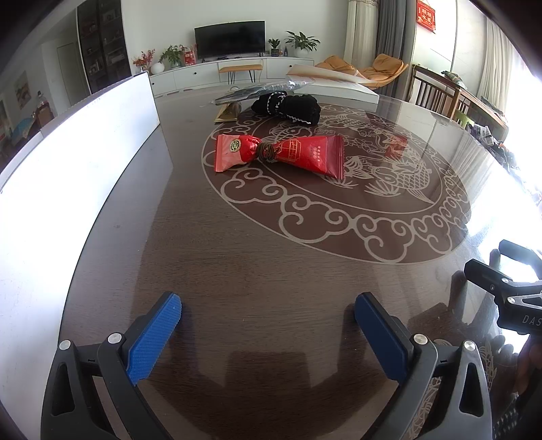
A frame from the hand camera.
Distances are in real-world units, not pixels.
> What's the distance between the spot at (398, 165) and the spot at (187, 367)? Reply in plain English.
28 cm or so.
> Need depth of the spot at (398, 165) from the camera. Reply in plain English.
Around 20 cm.
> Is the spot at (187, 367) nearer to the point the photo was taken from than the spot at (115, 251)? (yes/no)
Yes
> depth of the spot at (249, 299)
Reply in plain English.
12 cm from the camera.
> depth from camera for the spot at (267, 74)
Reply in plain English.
211 cm, roughly.
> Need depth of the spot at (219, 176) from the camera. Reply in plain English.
The spot at (219, 176) sits about 19 cm away.
